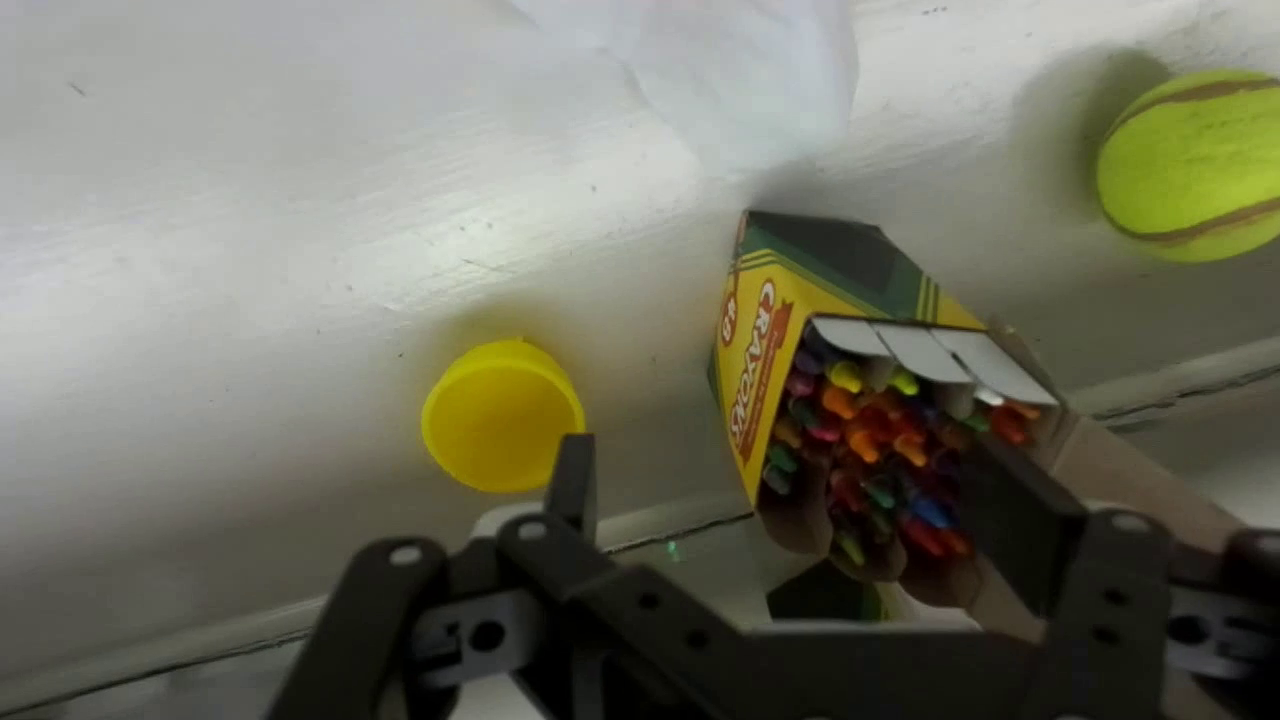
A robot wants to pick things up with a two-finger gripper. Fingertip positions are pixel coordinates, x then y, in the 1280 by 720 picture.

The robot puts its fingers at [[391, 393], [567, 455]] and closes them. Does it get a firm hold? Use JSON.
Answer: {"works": true}

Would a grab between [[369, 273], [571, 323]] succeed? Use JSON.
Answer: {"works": false, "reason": "slips"}

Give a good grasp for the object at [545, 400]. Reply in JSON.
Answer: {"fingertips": [[403, 377], [602, 399]]}

